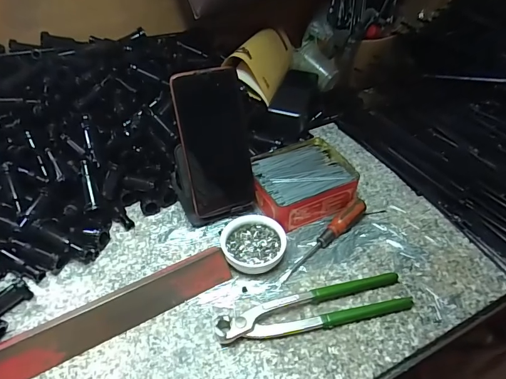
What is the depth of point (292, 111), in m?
0.56
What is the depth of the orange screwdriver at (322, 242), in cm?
44.2
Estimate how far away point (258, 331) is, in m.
0.37
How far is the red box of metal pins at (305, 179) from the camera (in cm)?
49.5
